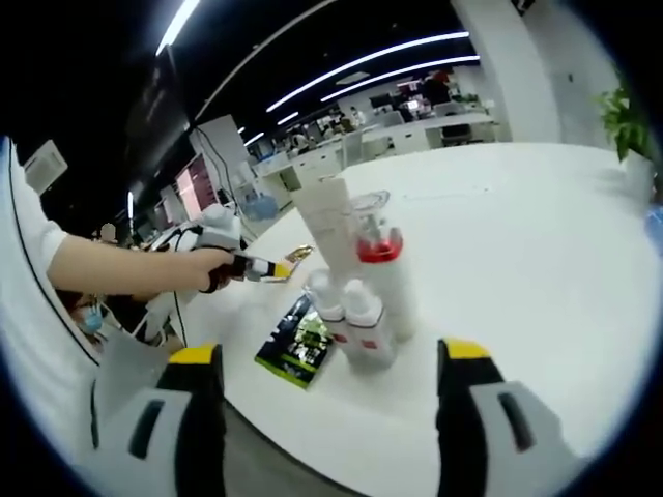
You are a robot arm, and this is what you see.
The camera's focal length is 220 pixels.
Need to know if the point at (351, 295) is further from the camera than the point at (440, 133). No
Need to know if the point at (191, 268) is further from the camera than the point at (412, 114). No
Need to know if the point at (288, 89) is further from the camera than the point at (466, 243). Yes
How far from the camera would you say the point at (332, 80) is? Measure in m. Around 4.31 m
